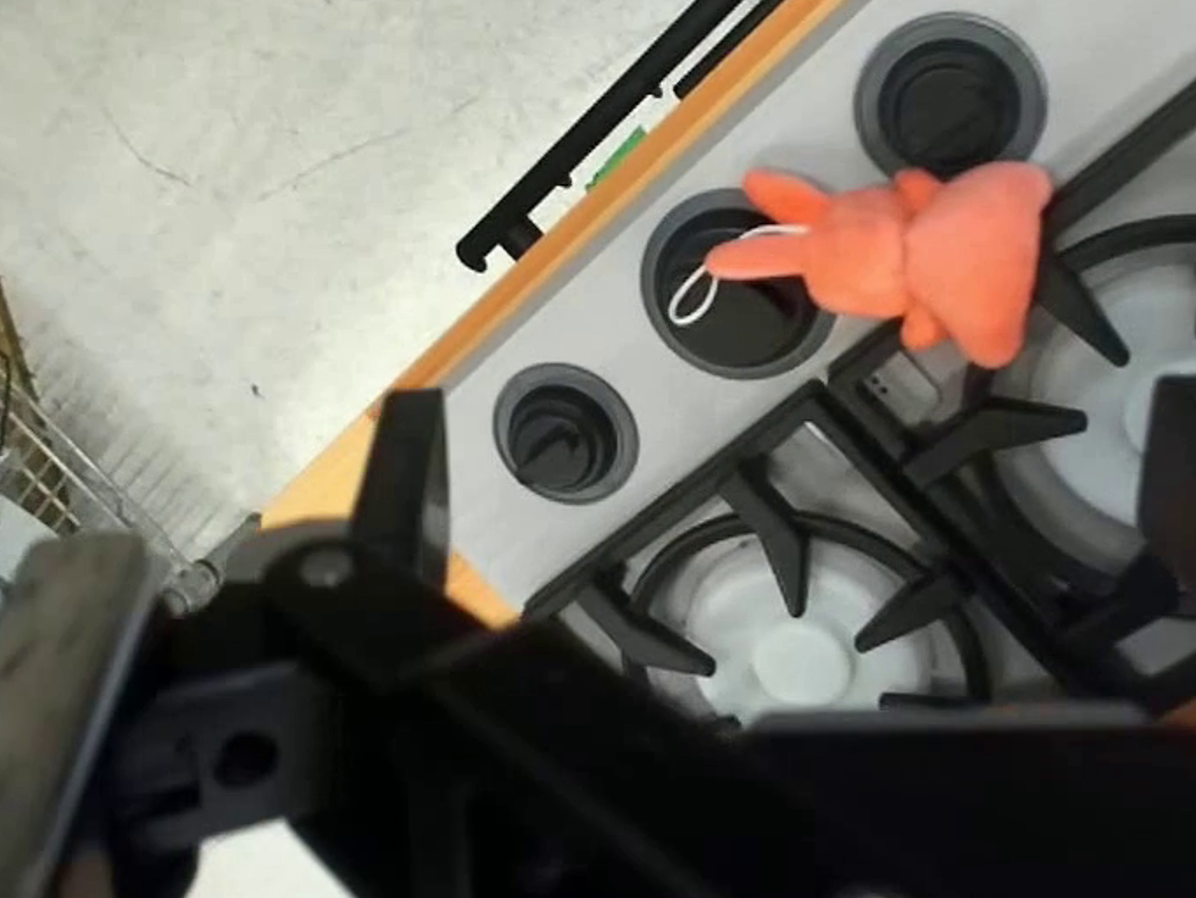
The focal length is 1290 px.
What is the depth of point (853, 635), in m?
0.400
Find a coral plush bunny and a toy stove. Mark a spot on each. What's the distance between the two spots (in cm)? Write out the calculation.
Coral plush bunny: at (914, 248), depth ~ 32.7 cm
Toy stove: at (812, 514), depth ~ 38.7 cm
Offset in the image plane ~ 8.0 cm
Depth offset = 38.7 - 32.7 = 6.0 cm
Distance = sqrt(offset in the image plane**2 + depth offset**2) = sqrt(8.0**2 + 6.0**2) = 10.0 cm
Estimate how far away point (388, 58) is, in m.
1.057
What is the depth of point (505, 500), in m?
0.437
